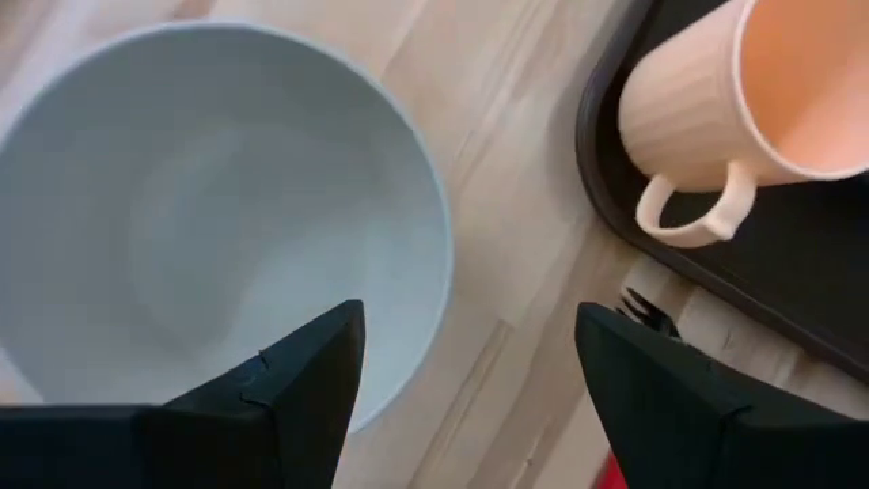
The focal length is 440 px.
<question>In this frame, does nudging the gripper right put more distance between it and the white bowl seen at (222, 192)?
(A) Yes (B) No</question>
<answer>(A)</answer>
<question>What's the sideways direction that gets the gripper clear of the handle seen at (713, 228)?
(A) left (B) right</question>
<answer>(A)</answer>
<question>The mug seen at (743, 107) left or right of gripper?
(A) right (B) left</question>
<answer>(A)</answer>
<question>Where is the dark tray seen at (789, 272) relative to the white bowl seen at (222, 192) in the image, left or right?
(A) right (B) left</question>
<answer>(A)</answer>
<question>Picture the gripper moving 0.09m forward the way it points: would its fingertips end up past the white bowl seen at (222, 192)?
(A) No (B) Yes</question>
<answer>(A)</answer>
